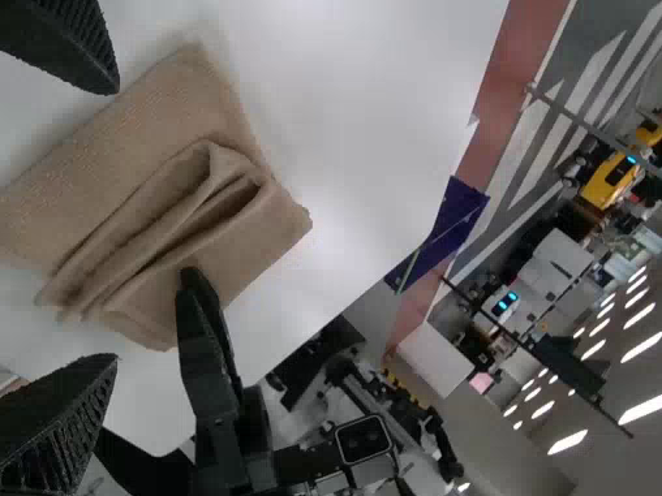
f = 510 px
1. Quick one: depth of the towel at (115,202) in feet? No need to be exact. Leave out the unit.
1
2. Quick one: depth of the point at (519,86) in feet? No need to be exact. Leave out the unit.
11
3. Quick one: depth of the point at (491,436) in feet? No need to be exact. Leave out the unit.
22
4. Quick one: depth of the point at (555,470) in feet? No need to be exact. Leave out the unit.
21
5. Quick one: depth of the point at (48,237) in feet? No need to be exact. Leave out the unit.
1
